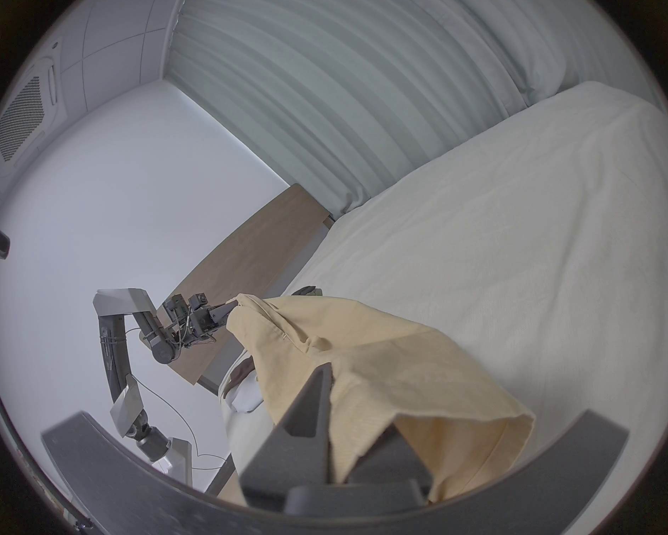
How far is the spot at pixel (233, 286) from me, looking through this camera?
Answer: About 0.97 m
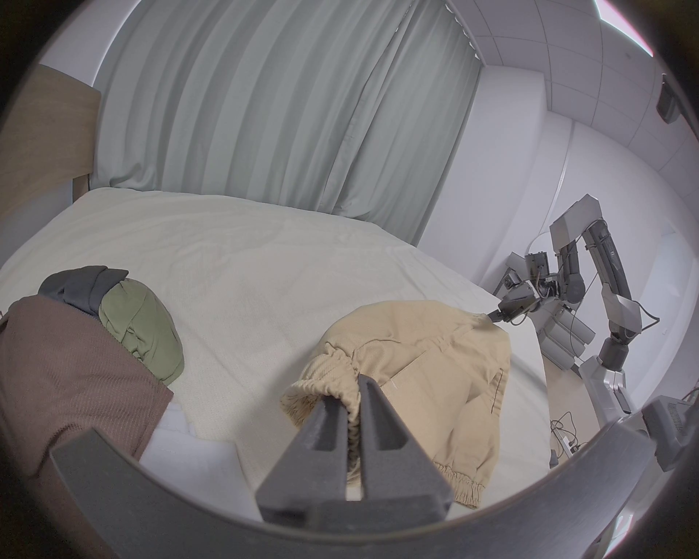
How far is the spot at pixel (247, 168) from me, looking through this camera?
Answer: About 0.87 m
